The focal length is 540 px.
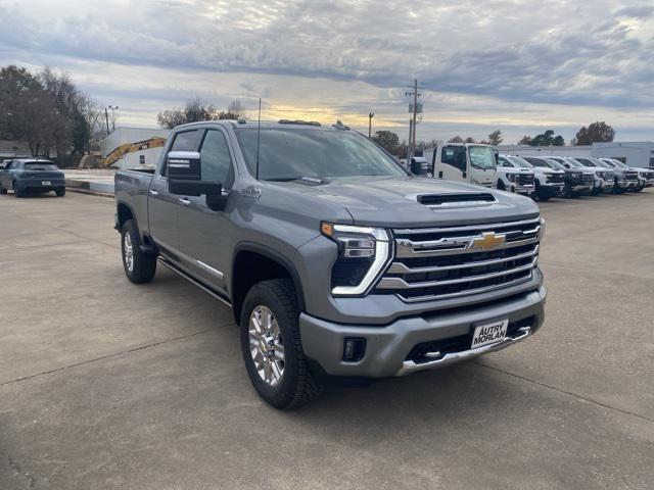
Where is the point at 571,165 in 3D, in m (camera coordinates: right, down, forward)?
(11.52, -3.73, 25.20)

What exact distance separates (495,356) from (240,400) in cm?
222

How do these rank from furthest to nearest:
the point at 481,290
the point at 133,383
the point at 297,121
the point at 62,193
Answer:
the point at 62,193 → the point at 297,121 → the point at 133,383 → the point at 481,290

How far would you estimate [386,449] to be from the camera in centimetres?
316

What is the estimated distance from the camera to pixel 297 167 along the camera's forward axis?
429 centimetres

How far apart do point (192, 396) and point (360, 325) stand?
1553mm

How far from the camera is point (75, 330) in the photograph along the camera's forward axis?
17.0 ft

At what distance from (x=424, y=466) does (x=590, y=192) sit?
979 inches

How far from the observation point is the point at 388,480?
285 centimetres

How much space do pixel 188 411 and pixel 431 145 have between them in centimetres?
7379

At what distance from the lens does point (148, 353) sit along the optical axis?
4598mm

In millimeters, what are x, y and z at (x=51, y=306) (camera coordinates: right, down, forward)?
(-3060, 687, 5949)

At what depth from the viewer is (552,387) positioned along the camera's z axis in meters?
4.01

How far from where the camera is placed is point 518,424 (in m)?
3.47

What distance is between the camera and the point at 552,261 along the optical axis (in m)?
8.70

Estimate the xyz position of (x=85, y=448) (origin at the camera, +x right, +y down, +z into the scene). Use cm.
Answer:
(-142, 120, 314)

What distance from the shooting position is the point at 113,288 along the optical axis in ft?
22.2

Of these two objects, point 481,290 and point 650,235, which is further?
point 650,235

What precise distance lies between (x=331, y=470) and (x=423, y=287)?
1.14m

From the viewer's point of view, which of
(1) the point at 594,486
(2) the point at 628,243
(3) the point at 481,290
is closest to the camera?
(1) the point at 594,486

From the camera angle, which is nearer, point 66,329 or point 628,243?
point 66,329

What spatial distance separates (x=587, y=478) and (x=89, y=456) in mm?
2774

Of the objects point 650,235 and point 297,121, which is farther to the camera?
point 650,235
